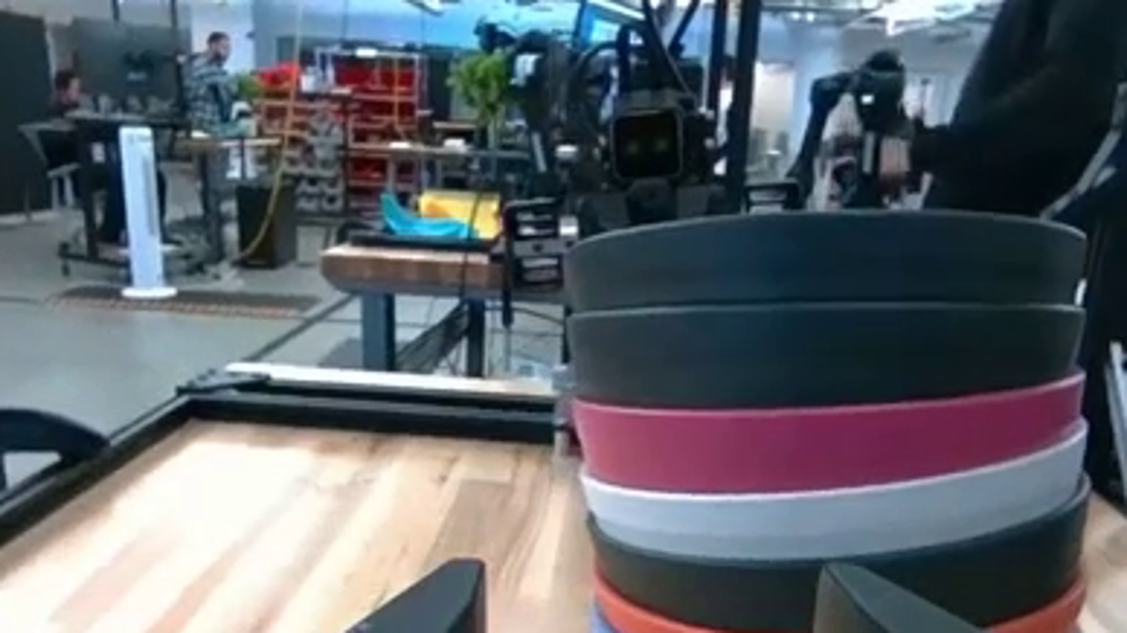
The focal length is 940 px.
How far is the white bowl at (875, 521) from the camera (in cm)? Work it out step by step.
Physical size ≈ 11.9 cm
Opposite edges: (604, 525), (1078, 478)
Size in pixels = √((1078 - 604)² + (525 - 478)²) = 476 px
Distance from the camera = focal length · physical size / size in pixels = 940 · 11.9 / 476 = 23.5 cm
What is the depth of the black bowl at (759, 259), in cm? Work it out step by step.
Physical size ≈ 12.9 cm
Opposite edges: (567, 264), (1081, 255)
Size in pixels = √((1081 - 567)² + (264 - 255)²) = 514 px
Distance from the camera = focal length · physical size / size in pixels = 940 · 12.9 / 514 = 23.6 cm
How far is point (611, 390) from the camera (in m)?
0.251
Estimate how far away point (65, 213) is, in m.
5.972
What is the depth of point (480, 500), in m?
0.649
